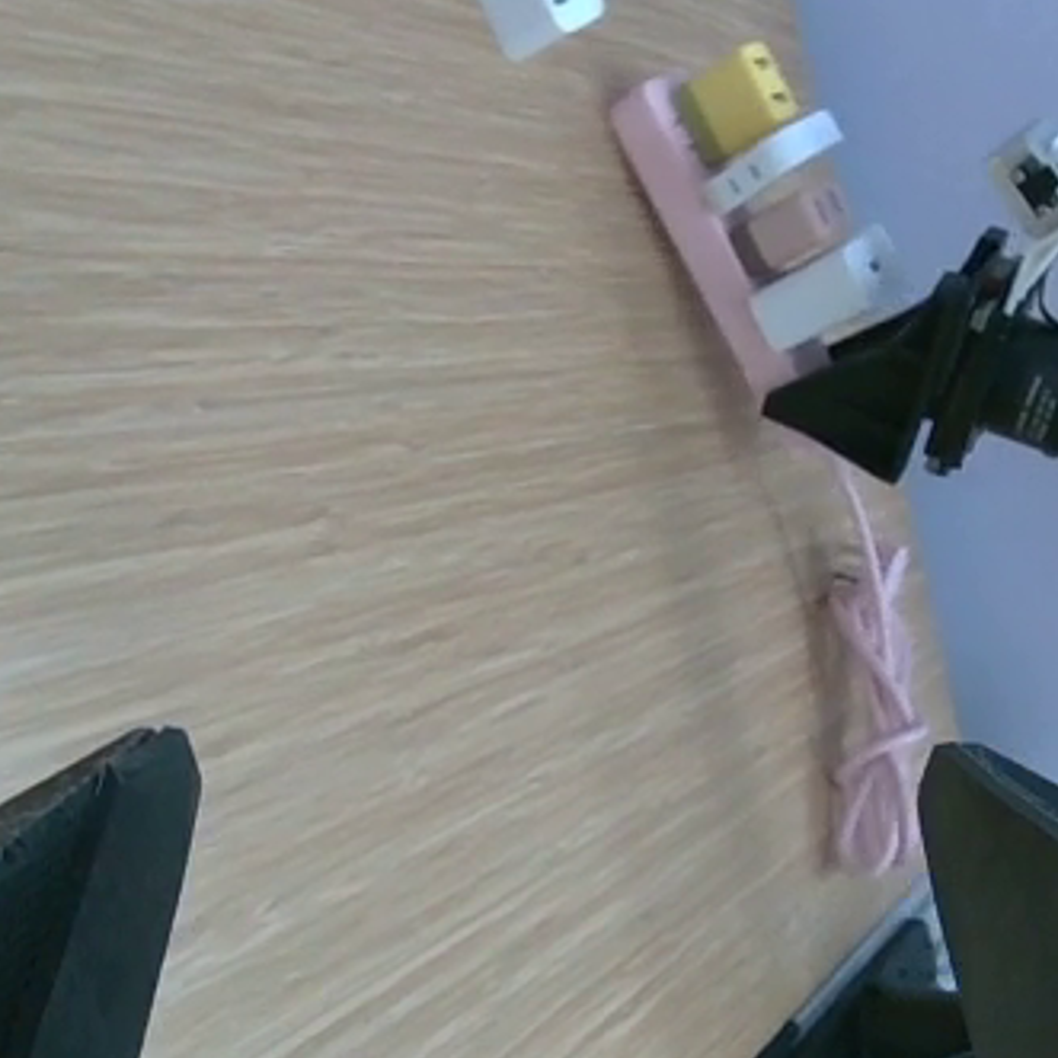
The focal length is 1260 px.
To get the yellow plug @ [739, 103] more centred, should the arm rotate the camera a bit right?
Answer: yes
Moving sideways at a steady speed, the yellow plug @ [739, 103] would exit the picture quickest by heading which way, right or left?
Answer: right
